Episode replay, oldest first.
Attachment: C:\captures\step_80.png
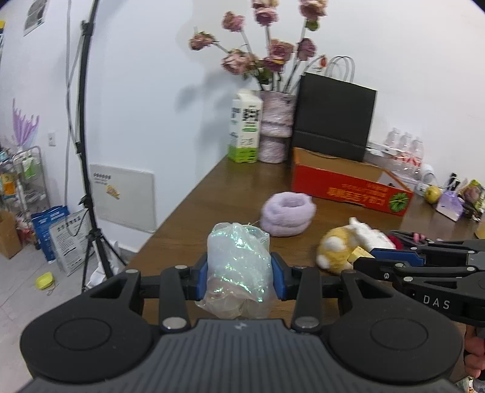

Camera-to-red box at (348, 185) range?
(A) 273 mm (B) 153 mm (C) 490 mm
(C)
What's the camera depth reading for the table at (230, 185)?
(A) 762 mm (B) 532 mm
(B)
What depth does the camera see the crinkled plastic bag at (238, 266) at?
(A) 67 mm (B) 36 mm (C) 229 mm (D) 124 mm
(D)
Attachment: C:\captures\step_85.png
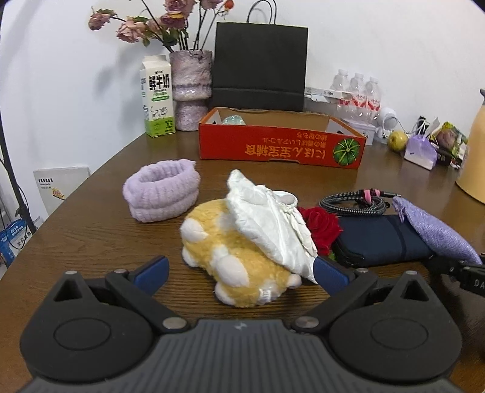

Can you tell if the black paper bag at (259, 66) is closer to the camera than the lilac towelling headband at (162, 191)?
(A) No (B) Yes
(A)
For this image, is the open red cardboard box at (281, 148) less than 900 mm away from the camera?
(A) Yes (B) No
(A)
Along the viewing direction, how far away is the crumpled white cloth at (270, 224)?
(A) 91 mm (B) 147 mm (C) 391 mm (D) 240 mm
(B)
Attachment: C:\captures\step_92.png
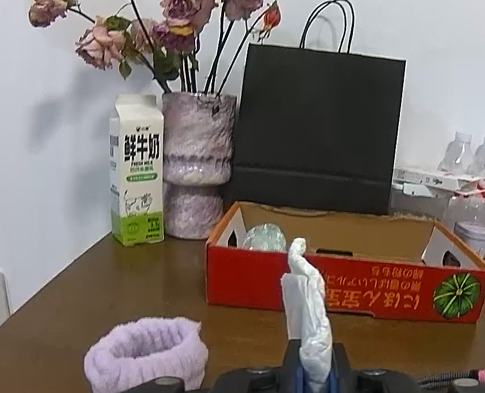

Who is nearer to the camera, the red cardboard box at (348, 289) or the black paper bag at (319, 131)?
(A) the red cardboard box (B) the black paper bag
(A)
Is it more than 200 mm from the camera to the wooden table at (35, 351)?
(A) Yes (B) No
(A)
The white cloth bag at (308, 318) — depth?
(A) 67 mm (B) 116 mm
(B)
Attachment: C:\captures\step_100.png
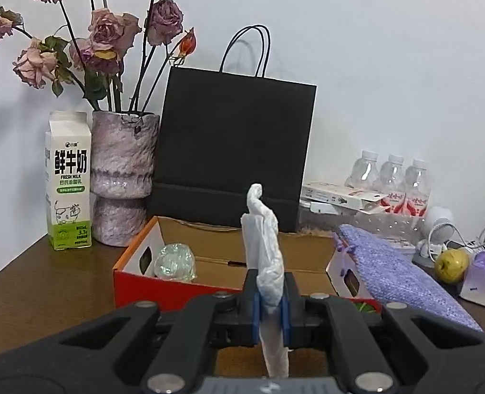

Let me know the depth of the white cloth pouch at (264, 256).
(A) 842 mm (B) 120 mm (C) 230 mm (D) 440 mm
(B)
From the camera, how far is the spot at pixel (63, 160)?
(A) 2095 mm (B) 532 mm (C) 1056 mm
(B)
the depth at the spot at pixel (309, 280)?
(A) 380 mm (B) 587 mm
(B)
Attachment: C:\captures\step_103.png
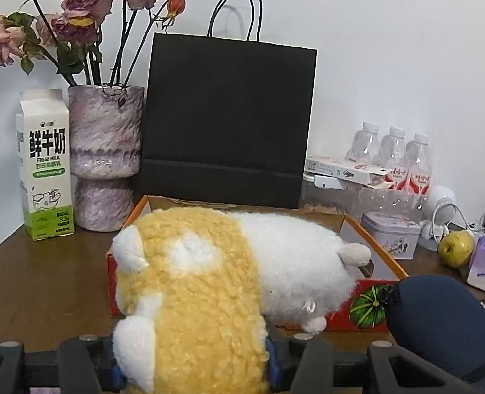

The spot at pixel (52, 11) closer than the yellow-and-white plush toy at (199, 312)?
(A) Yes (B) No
(B)
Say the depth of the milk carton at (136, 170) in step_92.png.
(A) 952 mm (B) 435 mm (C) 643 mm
(C)
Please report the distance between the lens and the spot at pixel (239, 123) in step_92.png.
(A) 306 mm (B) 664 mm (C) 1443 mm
(B)
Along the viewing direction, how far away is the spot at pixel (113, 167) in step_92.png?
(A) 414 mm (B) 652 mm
(B)
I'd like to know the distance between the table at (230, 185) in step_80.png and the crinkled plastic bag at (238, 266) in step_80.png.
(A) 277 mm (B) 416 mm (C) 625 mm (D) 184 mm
(B)
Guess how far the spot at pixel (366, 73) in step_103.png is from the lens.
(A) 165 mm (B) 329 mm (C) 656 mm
(C)
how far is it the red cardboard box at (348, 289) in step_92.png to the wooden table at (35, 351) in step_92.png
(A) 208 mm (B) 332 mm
(B)
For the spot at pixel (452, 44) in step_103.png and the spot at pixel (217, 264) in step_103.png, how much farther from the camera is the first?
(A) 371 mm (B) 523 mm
(B)
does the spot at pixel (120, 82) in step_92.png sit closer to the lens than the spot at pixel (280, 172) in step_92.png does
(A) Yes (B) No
(B)
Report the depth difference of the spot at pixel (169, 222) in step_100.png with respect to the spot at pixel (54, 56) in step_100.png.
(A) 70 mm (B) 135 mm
(B)
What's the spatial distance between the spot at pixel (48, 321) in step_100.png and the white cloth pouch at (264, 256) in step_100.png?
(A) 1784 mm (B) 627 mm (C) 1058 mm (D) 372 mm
(D)
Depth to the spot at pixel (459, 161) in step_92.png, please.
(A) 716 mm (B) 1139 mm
(A)
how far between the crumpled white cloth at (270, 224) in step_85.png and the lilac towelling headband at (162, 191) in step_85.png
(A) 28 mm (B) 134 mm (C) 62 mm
(B)
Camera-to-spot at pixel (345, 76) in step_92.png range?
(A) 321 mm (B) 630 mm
(B)
